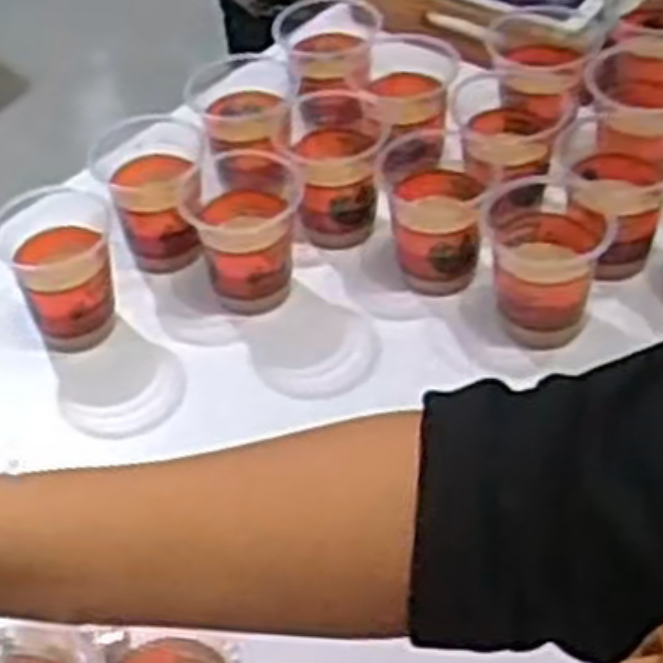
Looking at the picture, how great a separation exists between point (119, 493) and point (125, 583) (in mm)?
34

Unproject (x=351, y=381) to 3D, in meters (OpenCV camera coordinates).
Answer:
(0.013, 0.035, 0.918)

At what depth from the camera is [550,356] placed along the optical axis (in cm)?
92.1

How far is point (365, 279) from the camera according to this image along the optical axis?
98.9 cm

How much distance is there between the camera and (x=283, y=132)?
0.984m

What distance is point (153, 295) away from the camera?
0.979 meters

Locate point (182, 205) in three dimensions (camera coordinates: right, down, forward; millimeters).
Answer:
(-108, -91, 915)

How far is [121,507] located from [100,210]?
1.581 feet

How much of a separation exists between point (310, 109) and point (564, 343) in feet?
0.946

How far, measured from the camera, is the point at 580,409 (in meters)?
0.465

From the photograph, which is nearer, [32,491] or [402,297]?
[32,491]

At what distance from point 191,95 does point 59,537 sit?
2.267 feet

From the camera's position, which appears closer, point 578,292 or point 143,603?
point 143,603

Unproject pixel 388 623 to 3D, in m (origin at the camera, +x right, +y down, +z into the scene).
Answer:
(0.022, 0.113, 0.503)

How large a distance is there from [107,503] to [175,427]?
0.411 m

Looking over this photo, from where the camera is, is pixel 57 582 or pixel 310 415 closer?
pixel 57 582

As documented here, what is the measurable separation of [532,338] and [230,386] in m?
0.217

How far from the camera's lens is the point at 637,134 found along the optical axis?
0.972 metres

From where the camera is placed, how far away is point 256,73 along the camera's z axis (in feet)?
3.484

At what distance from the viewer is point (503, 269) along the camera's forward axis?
883 millimetres

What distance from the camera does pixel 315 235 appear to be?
1.003m
